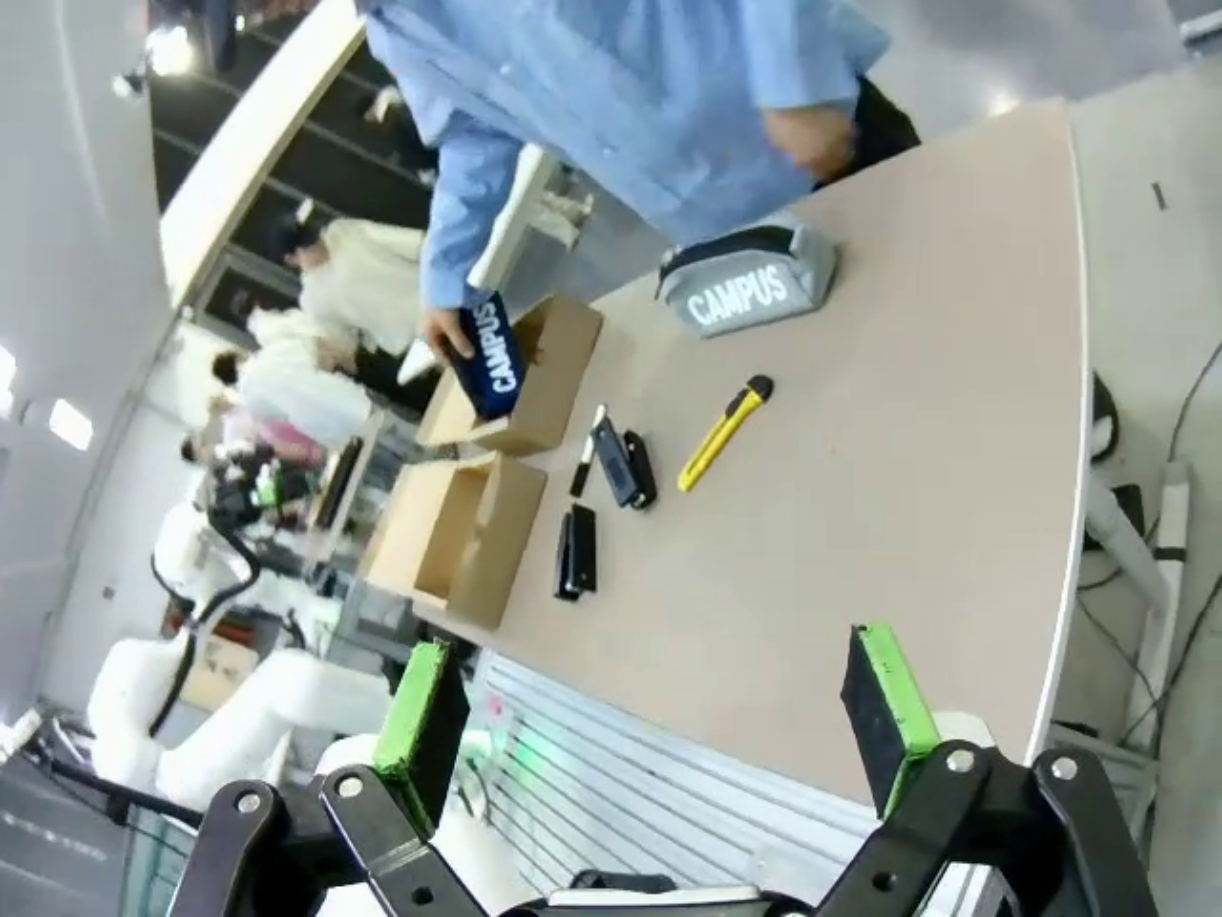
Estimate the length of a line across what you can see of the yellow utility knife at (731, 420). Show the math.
Physical size ≈ 14.5 cm
Opposite edges: (678, 483), (769, 377)
Apparent size = √((769 - 678)² + (483 - 377)²) = 140 px
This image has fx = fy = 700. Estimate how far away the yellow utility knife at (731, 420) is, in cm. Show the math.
Depth = focal length × physical size / apparent size = 700 × 14.5 / 140 = 72.5 cm
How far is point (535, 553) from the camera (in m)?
0.965
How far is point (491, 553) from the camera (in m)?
0.971
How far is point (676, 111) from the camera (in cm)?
73.1
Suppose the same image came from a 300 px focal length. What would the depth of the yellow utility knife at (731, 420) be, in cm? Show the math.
Depth = focal length × physical size / apparent size = 300 × 14.5 / 140 = 31.1 cm
